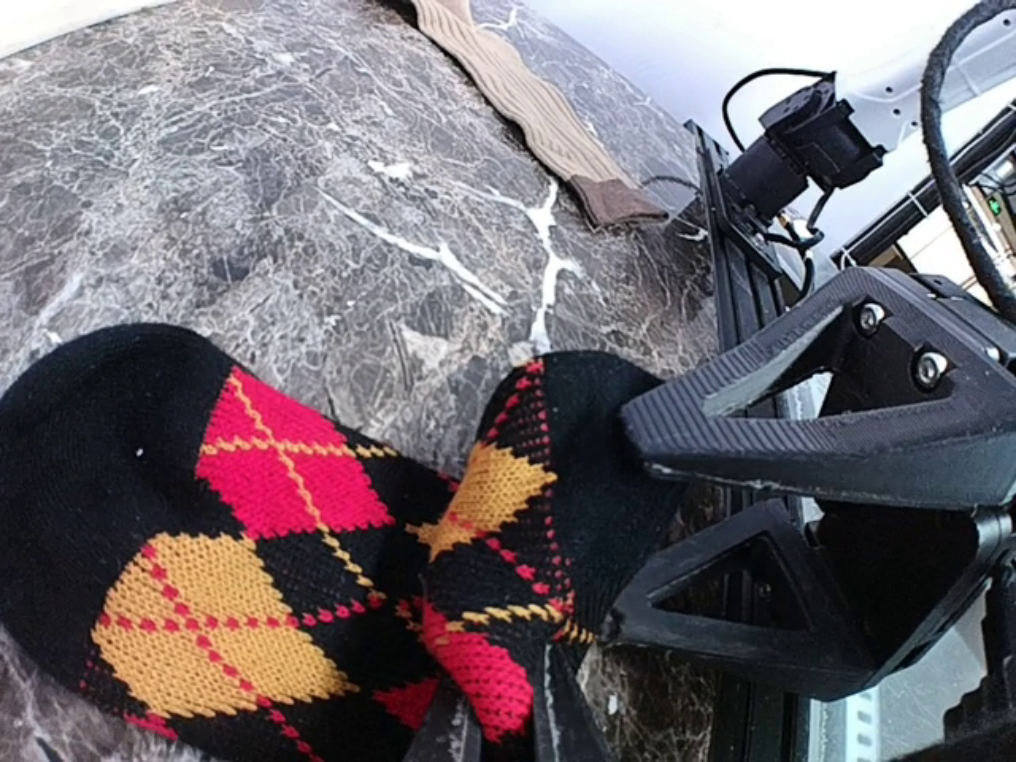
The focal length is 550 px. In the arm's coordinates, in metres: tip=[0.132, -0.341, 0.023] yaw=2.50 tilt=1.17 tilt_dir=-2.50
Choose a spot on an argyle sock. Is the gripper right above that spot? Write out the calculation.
Argyle sock: pixel (216, 551)
Spot straight below the gripper: (460, 681)
Offset right in the image ≈ -0.054 m
Offset up in the image ≈ 0.014 m
Image right, in the arm's axes = (cos(yaw), sin(yaw)) = (cos(2.50), sin(2.50)) = (-0.801, 0.598)
Image up, in the arm's axes = (-sin(yaw), cos(yaw)) = (-0.598, -0.801)
Move = offset right · image right + offset up · image up = -0.054 · (-0.801, 0.598) + 0.014 · (-0.598, -0.801) = (0.035, -0.044) m
Target = tip + move = (0.132, -0.341) + (0.035, -0.044) = (0.167, -0.385) m
Distance to move = √(0.035² + (-0.044)²) = 0.056 m
Lined up (within 0.02 m)? 0.056 ≥ 0.02, so no
